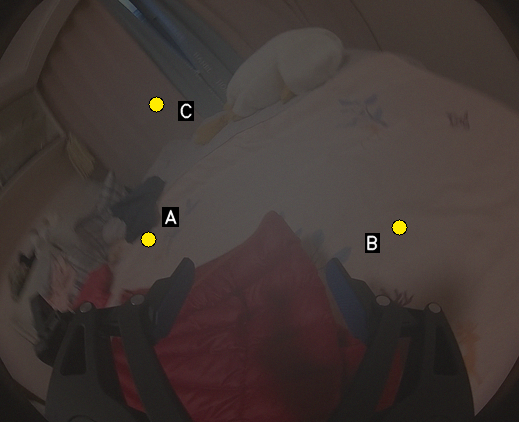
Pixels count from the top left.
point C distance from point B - 151.1 cm
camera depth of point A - 70.3 cm
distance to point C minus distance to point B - 96.6 cm
